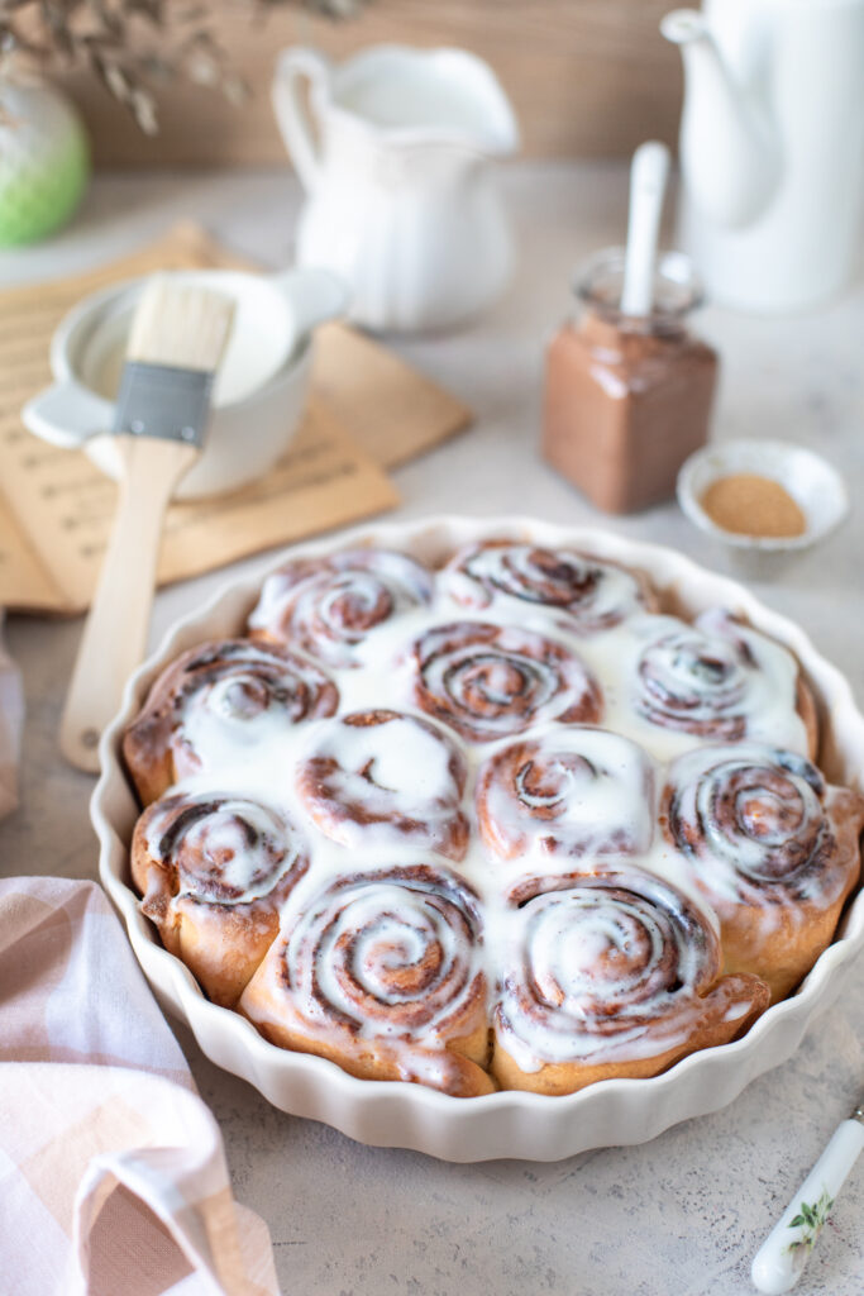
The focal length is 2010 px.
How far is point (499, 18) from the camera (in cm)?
102.7
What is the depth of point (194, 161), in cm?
109.2
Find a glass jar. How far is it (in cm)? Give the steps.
Pixel: (629, 387)
Endpoints: (612, 511), (659, 258)
Size in the image = √((659 - 612)² + (511 - 258)²) = 257 px
Real size ≈ 10.8 cm
Depth = focal length · real size / size in the image = 2010 · 10.8 / 257 = 84.5 cm
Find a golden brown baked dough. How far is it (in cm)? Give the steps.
Pixel: (609, 984)
Endpoints: (497, 1003), (762, 981)
Size in the image = √((762 - 497)² + (1003 - 981)²) = 266 px
Real size ≈ 8.2 cm
Depth = focal length · real size / size in the image = 2010 · 8.2 / 266 = 62.0 cm
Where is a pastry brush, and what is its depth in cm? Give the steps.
Pixel: (146, 487)
Endpoints: (79, 767), (187, 281)
Size in the image = √((187 - 79)² + (767 - 281)²) = 498 px
Real size ≈ 19.8 cm
Depth = focal length · real size / size in the image = 2010 · 19.8 / 498 = 79.9 cm
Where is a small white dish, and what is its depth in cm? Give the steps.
Pixel: (237, 384)
Endpoints: (22, 410), (343, 309)
Size in the image = √((343 - 22)² + (410 - 309)²) = 337 px
Real size ≈ 14.3 cm
Depth = focal length · real size / size in the image = 2010 · 14.3 / 337 = 85.3 cm
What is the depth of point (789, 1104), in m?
0.667
